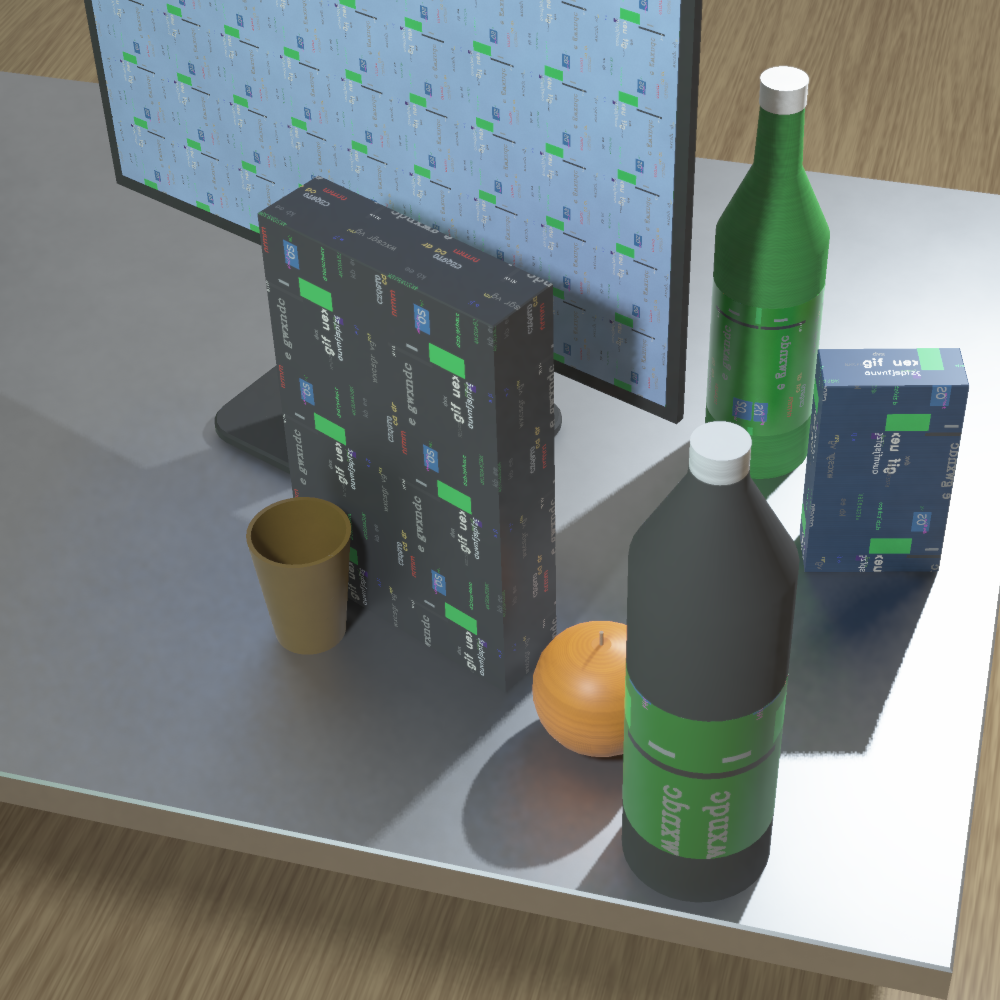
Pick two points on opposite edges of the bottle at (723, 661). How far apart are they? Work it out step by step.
Actual size ~ 8.5 cm
Edges: (626, 659), (788, 663)
Apparent size = sqrt((788 - 626)**2 + (663 - 659)**2) = 162 px
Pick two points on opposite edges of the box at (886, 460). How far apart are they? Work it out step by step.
Actual size ~ 9.5 cm
Edges: (807, 452), (955, 467)
Apparent size = sqrt((955 - 807)**2 + (467 - 452)**2) = 149 px
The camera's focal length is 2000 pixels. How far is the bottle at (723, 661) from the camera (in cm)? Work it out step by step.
Depth = focal length * actual size / apparent size = 2000 * 8.5 / 162 = 104.9 cm
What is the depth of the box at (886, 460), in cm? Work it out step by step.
Depth = focal length * actual size / apparent size = 2000 * 9.5 / 149 = 127.5 cm
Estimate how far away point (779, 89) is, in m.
1.249
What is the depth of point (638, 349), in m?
1.269
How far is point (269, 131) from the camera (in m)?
1.371
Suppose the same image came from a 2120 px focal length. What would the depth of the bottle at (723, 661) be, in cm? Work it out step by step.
Depth = focal length * actual size / apparent size = 2120 * 8.5 / 162 = 111.2 cm
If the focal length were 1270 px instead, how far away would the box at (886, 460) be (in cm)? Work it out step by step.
Depth = focal length * actual size / apparent size = 1270 * 9.5 / 149 = 81.0 cm
